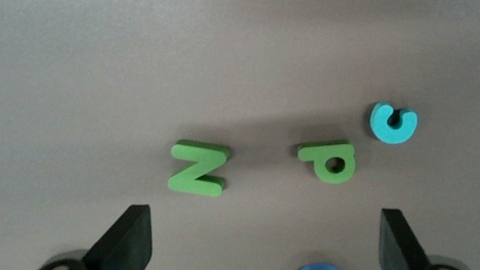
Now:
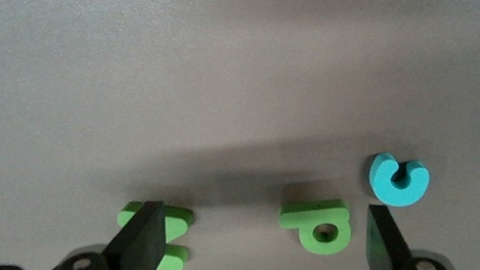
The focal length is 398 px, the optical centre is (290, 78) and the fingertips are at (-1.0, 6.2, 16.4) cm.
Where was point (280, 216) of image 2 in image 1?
[299, 151]
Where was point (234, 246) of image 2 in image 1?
[262, 177]
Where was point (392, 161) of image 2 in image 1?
[388, 106]
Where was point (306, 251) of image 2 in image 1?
[320, 180]
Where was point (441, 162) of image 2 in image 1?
[428, 110]
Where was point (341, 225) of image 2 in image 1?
[347, 159]
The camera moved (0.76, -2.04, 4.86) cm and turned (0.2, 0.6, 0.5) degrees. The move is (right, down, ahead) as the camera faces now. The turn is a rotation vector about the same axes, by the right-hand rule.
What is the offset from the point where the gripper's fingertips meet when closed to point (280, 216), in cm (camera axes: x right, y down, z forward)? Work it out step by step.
In image 1: (299, 151)
Lens distortion: small
Without the rotation = (299, 151) rotated by (-0.2, -0.6, -0.5) degrees = (295, 152)
Parallax in y = 152 - 216 = -64 px
Pixels from centre = 152 - 78 = 74 px
Depth = (focal length * move down - pixels from centre * move ahead) / parallax = (398 * (-2.04) - 74 * 4.86) / (-64) = (-811.92 - 359.64) / (-64) = -1171.56 / (-64) = 18.3 cm
Right of the camera = (x - centre x) * depth / focal length = (280 - 290) * 18.3 / 398 = -0.5 cm
Down from the camera = (y - centre y) * depth / focal length = (216 - 78) * 18.3 / 398 = 6.3 cm
Offset = (right, down, depth) - fingertips = (-0.5, 6.3, 18.3) - (-1.0, 6.2, 16.4) = (0.5, 0.1, 1.9) cm
Between the fingers? no
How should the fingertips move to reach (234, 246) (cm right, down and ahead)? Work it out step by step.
In image 1: (262, 177)
Lens distortion: small
Without the rotation = (262, 177) rotated by (-0.2, -0.6, -0.5) degrees = (259, 179)
Parallax in y = 179 - 246 = -67 px
Pixels from centre = 179 - 78 = 101 px
Depth = (focal length * move down - pixels from centre * move ahead) / parallax = (398 * (-2.04) - 101 * 4.86) / (-67) = (-811.92 - 490.86) / (-67) = -1302.78 / (-67) = 19.4 cm
Right of the camera = (x - centre x) * depth / focal length = (234 - 290) * 19.4 / 398 = -2.7 cm
Down from the camera = (y - centre y) * depth / focal length = (246 - 78) * 19.4 / 398 = 8.2 cm
Offset = (right, down, depth) - fingertips = (-2.7, 8.2, 19.4) - (-1.0, 6.2, 16.4) = (-1.7, 2.0, 3.0) cm
Between the fingers? no
